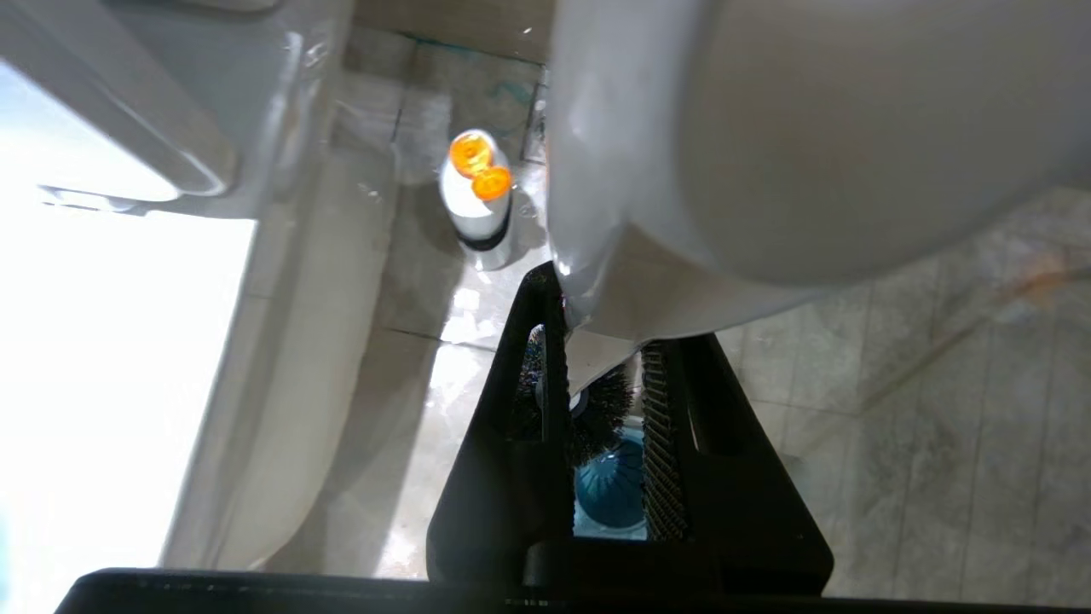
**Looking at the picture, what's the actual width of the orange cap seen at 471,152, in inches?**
about 1.2 inches

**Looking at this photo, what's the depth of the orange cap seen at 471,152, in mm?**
about 416 millimeters

